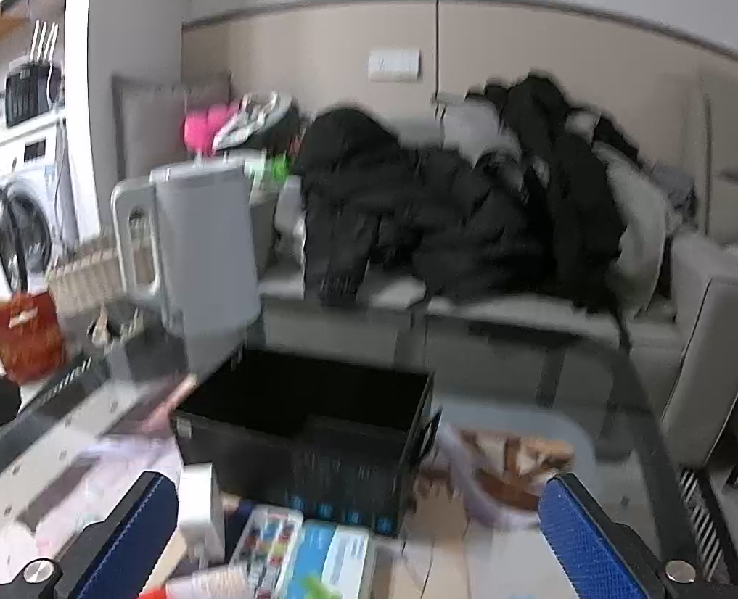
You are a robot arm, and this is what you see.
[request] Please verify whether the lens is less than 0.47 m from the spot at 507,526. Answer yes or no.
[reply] Yes
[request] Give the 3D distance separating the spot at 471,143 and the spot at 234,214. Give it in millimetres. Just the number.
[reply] 763
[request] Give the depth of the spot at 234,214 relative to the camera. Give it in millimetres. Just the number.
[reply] 553
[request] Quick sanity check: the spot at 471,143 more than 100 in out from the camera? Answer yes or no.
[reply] No
